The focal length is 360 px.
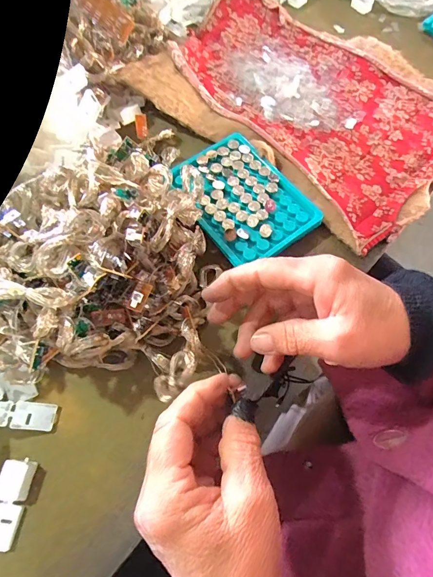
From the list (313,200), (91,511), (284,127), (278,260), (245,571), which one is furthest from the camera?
(284,127)

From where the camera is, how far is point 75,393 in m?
0.30

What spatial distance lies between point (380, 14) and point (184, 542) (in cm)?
60.2

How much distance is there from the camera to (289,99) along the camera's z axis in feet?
1.29

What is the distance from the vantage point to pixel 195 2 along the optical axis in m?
0.46

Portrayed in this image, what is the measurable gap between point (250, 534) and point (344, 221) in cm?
26.2

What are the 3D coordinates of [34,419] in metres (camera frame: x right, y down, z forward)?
(-0.133, 0.098, 0.286)

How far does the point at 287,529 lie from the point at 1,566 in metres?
0.23

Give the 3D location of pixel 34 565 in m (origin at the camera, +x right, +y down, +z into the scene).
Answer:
(-0.120, 0.187, 0.255)

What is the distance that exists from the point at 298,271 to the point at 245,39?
0.36 meters

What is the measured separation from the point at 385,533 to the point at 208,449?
135mm

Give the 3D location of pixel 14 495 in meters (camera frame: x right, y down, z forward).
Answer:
(-0.138, 0.144, 0.266)

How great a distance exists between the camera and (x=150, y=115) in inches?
16.43

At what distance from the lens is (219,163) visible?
356 millimetres

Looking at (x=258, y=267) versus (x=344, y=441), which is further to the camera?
(x=344, y=441)

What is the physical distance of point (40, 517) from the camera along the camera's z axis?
26.6cm

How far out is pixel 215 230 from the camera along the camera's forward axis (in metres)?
0.33

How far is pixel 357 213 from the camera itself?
0.33 meters

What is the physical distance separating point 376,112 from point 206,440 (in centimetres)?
37.4

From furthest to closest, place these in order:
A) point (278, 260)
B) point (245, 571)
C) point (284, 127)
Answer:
point (284, 127) > point (278, 260) > point (245, 571)

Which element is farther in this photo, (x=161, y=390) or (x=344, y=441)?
(x=344, y=441)

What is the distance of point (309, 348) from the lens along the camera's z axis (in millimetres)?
229

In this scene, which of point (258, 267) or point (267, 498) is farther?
point (258, 267)
